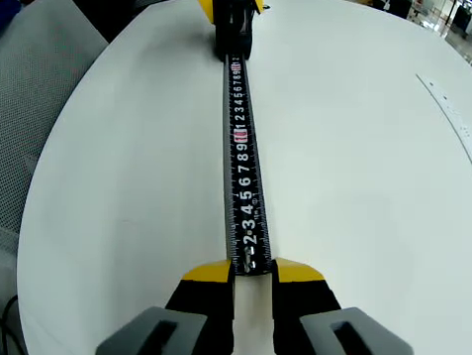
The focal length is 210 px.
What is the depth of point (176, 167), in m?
0.165
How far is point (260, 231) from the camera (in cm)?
12.1
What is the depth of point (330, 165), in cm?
16.7
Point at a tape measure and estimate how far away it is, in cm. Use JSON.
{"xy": [245, 216], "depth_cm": 12.8}
